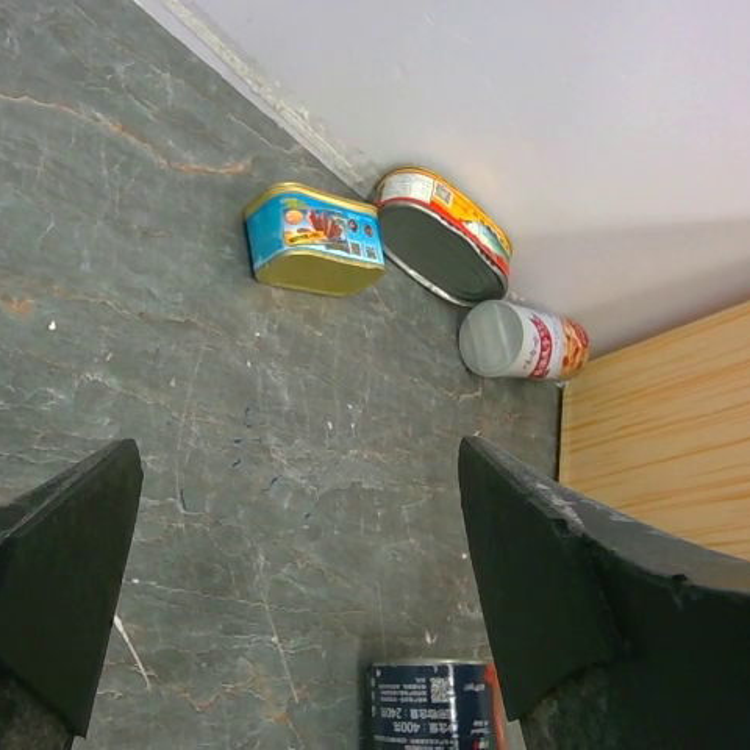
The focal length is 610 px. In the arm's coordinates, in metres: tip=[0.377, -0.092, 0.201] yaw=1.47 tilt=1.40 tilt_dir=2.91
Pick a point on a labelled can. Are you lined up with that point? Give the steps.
Labelled can: at (313, 238)
Where the gripper would land if it went straight down: (45, 563)
Error right in the image ≈ 0.113 m
Error up in the image ≈ 0.208 m
Image right, in the arm's axes = (cos(yaw), sin(yaw)) = (cos(1.47), sin(1.47)) = (0.101, 0.995)
Image up, in the arm's axes = (-sin(yaw), cos(yaw)) = (-0.995, 0.101)
Move = error right × image right + error up × image up = 0.113 × (0.101, 0.995) + 0.208 × (-0.995, 0.101) = (-0.196, 0.133) m
New position = tip + move = (0.377, -0.092) + (-0.196, 0.133) = (0.181, 0.041) m
Length of the move = √((-0.196)² + 0.133²) = 0.237 m
Lined up (within 0.02 m)? 0.237 ≥ 0.02, so no
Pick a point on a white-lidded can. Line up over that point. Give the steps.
White-lidded can: at (510, 339)
Where the gripper would land if it went straight down: (45, 563)
Error right in the image ≈ 0.324 m
Error up in the image ≈ 0.208 m
Image right, in the arm's axes = (cos(yaw), sin(yaw)) = (cos(1.47), sin(1.47)) = (0.101, 0.995)
Image up, in the arm's axes = (-sin(yaw), cos(yaw)) = (-0.995, 0.101)
Move = error right × image right + error up × image up = 0.324 × (0.101, 0.995) + 0.208 × (-0.995, 0.101) = (-0.174, 0.343) m
New position = tip + move = (0.377, -0.092) + (-0.174, 0.343) = (0.203, 0.251) m
Length of the move = √((-0.174)² + 0.343²) = 0.385 m
Lined up before the move (within 0.02 m)? 0.385 ≥ 0.02, so no
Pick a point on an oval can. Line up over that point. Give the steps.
Oval can: at (441, 238)
Where the gripper would land if it went straight down: (45, 563)
Error right in the image ≈ 0.244 m
Error up in the image ≈ 0.273 m
Image right, in the arm's axes = (cos(yaw), sin(yaw)) = (cos(1.47), sin(1.47)) = (0.101, 0.995)
Image up, in the arm's axes = (-sin(yaw), cos(yaw)) = (-0.995, 0.101)
Move = error right × image right + error up × image up = 0.244 × (0.101, 0.995) + 0.273 × (-0.995, 0.101) = (-0.247, 0.270) m
New position = tip + move = (0.377, -0.092) + (-0.247, 0.270) = (0.130, 0.178) m
Length of the move = √((-0.247)² + 0.270²) = 0.366 m
Lined up before the move (within 0.02 m)? 0.366 ≥ 0.02, so no
